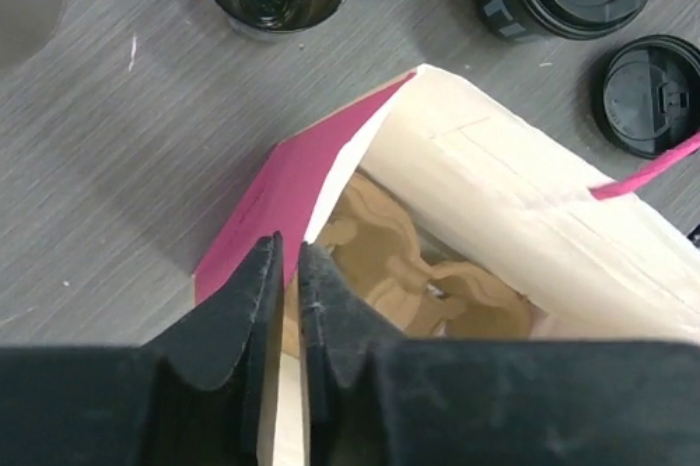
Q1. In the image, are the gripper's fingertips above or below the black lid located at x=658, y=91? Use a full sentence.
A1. The gripper's fingertips appear below the black lid located at x=658, y=91 in the image.

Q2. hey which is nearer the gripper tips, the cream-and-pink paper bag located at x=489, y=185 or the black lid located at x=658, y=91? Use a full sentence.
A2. Between the cream-and-pink paper bag and the black lid located at x=658, y=91, the closer to the fingers is the cream-and-pink paper bag.

